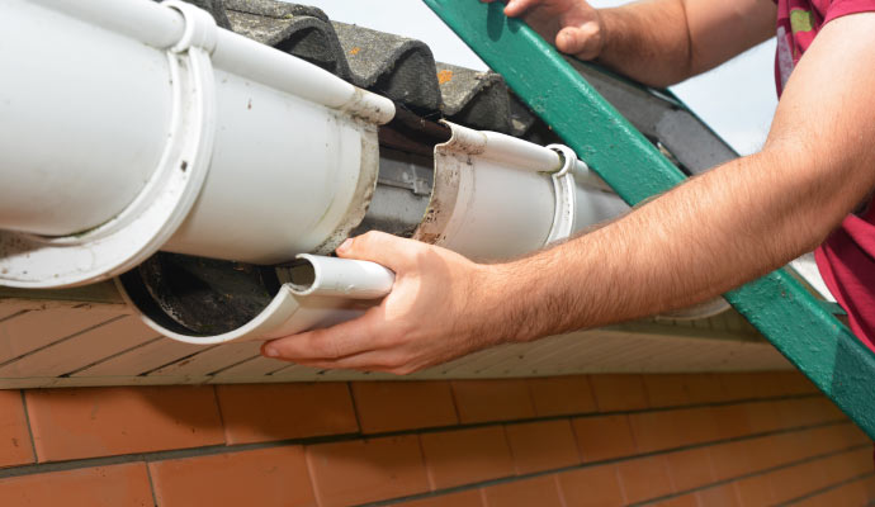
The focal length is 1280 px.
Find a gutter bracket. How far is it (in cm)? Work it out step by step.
Pixel: (563, 195)
Edge pixels: (561, 241), (566, 146)
Size in pixels = sqrt((566 - 561)^2 + (241 - 146)^2) = 95 px
Actual size ≈ 10.0 cm
Depth = focal length * actual size / size in pixels = 1280 * 10.0 / 95 = 134.7 cm
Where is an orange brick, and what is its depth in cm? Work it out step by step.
Pixel: (122, 420)
Edge pixels: (31, 425), (218, 417)
Size in pixels = sqrt((218 - 31)^2 + (425 - 417)^2) = 187 px
Actual size ≈ 19.0 cm
Depth = focal length * actual size / size in pixels = 1280 * 19.0 / 187 = 130.1 cm
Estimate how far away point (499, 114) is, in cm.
138.9
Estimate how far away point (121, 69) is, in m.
0.912
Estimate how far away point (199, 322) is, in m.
1.084
